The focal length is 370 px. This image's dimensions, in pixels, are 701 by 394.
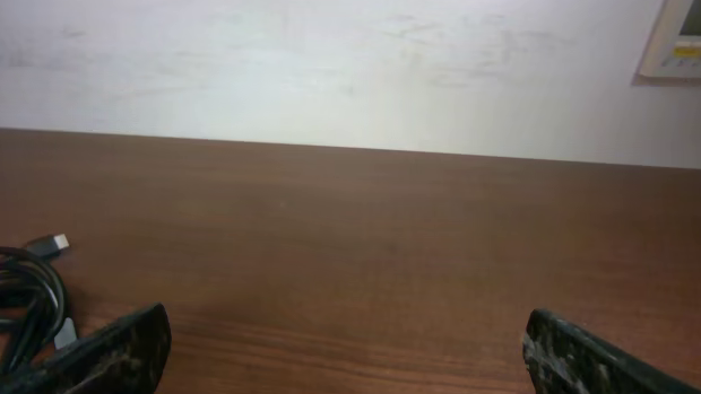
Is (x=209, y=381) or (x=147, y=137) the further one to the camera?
(x=147, y=137)

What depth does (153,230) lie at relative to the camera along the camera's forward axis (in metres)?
0.417

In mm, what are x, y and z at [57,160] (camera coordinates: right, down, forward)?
(-460, -57, 569)

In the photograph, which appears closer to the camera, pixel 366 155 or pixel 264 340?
pixel 264 340

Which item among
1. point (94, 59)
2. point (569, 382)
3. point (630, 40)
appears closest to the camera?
point (569, 382)

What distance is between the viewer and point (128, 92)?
628 mm

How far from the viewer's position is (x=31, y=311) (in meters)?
0.284

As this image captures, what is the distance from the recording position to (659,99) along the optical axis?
53.6 centimetres

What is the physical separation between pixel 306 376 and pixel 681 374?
27.6 cm

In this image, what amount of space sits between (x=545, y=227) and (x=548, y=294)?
118mm

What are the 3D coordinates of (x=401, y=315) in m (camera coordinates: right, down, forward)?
(0.044, 0.102, 0.315)

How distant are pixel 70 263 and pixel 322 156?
1.169 feet

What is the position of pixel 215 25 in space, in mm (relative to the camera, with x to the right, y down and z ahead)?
(-207, -263, 557)

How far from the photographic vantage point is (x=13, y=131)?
674 millimetres

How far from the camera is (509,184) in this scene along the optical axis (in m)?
0.525

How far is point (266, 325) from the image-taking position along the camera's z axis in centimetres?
30.4

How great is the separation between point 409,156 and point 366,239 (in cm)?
23.7

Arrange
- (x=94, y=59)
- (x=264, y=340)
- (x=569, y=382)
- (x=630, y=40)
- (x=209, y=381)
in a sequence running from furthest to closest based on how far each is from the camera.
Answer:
1. (x=94, y=59)
2. (x=630, y=40)
3. (x=264, y=340)
4. (x=209, y=381)
5. (x=569, y=382)

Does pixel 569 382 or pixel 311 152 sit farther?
pixel 311 152

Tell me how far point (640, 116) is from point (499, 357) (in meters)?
0.489

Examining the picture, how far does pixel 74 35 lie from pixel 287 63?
0.356 m

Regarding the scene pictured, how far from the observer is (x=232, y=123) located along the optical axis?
63.4 centimetres

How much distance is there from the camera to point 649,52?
50.2cm
